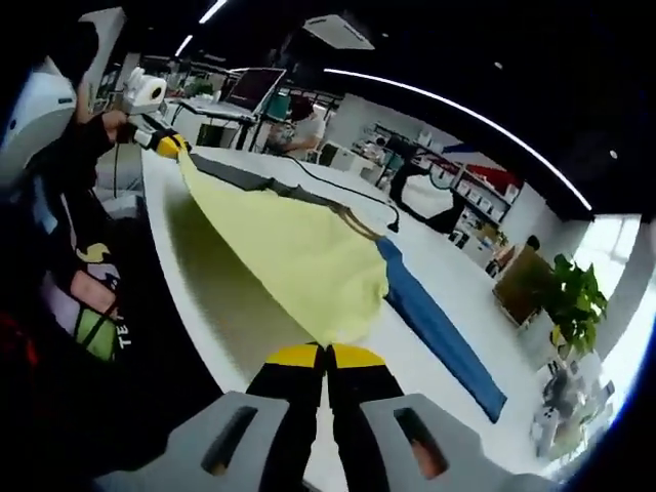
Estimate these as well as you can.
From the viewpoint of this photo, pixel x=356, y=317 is twenty-five centimetres away.
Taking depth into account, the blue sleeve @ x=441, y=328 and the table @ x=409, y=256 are twenty-four centimetres apart.
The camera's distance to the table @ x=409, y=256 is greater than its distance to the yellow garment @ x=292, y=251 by twenty-three centimetres.
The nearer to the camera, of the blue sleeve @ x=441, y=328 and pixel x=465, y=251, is the blue sleeve @ x=441, y=328.
